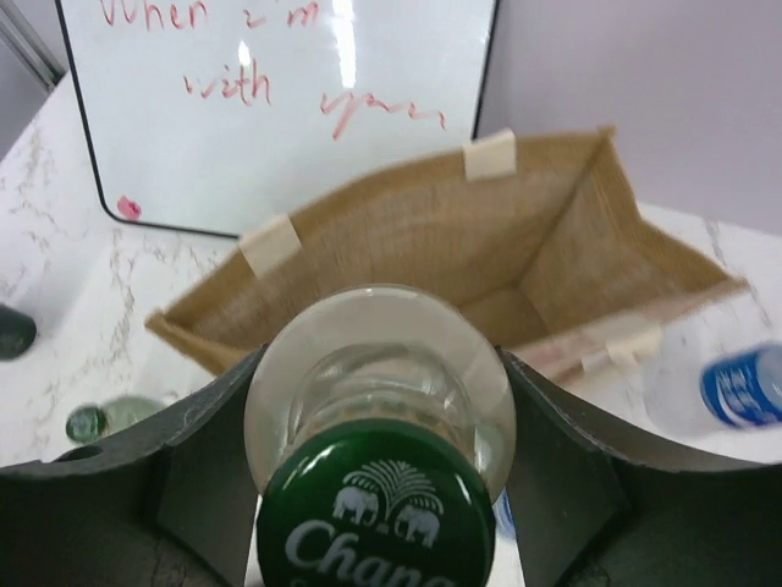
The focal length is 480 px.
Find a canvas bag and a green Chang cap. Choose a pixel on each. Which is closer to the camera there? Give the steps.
Canvas bag: at (526, 231), depth ≈ 42.7 cm
Green Chang cap: at (375, 502), depth ≈ 7.8 cm
Compare the depths: 7.8 < 42.7
Answer: green Chang cap
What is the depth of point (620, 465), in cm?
6.5
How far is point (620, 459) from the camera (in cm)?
6.7
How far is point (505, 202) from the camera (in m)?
0.374
